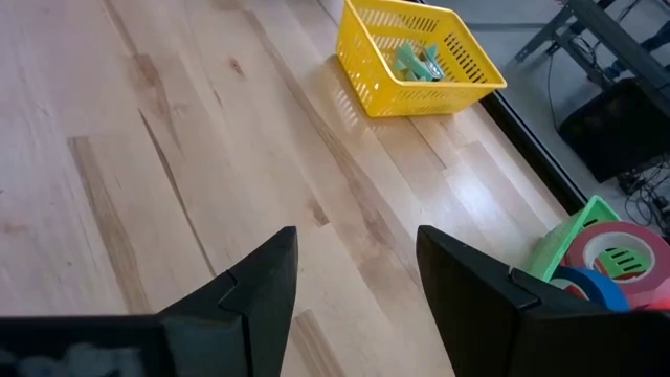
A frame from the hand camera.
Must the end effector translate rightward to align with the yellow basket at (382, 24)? yes
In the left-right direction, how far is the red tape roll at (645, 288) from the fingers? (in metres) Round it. Probably 0.21 m right.
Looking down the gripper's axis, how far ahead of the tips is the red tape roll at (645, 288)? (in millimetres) About 103 mm along the axis.
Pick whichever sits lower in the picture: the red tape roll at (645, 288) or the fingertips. In the picture, the red tape roll at (645, 288) appears lower than the fingertips.
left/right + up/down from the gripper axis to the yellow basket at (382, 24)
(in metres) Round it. You'd move 0.04 m right and 0.09 m up.
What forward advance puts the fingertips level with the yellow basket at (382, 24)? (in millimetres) 287 mm or so.
